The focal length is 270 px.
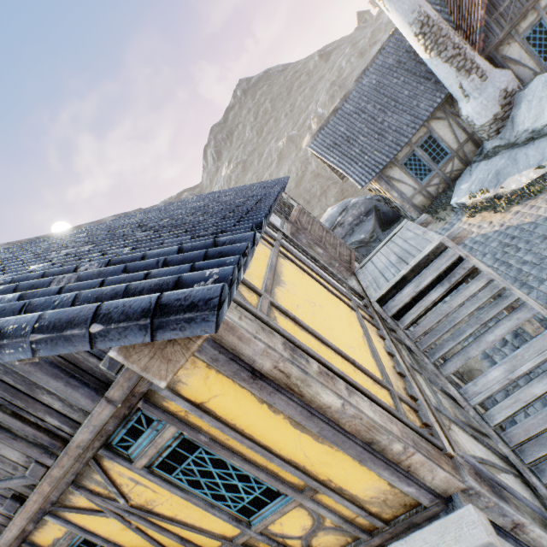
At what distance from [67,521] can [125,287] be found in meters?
3.75

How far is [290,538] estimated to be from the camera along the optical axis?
293 cm

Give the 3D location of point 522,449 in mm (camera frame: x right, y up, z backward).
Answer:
(3336, -2363, -3662)

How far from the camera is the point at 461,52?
920 cm

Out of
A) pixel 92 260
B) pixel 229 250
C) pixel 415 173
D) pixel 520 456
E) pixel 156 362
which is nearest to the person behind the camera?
pixel 156 362

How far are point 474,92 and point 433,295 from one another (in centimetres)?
930

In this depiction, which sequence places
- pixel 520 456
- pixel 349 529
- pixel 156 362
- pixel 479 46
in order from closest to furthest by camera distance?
pixel 156 362
pixel 349 529
pixel 520 456
pixel 479 46

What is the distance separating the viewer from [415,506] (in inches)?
102

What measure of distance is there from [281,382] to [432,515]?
2019 mm

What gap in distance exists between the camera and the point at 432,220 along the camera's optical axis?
20.5 ft

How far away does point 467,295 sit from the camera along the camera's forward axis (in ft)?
14.8

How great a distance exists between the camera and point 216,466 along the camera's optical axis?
2.59m

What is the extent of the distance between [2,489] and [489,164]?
555 inches

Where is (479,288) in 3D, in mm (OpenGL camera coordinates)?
(3326, -242, -4426)

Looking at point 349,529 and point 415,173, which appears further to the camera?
point 415,173

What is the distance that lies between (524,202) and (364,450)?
9.51m

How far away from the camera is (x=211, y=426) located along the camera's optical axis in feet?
7.89

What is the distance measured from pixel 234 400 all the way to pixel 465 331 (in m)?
4.03

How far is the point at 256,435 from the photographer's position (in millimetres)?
2404

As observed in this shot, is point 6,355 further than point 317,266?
No

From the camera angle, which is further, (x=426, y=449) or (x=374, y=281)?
(x=374, y=281)

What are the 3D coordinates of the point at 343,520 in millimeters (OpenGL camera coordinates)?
(688, -2444, -2701)

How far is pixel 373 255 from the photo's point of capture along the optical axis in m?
6.88
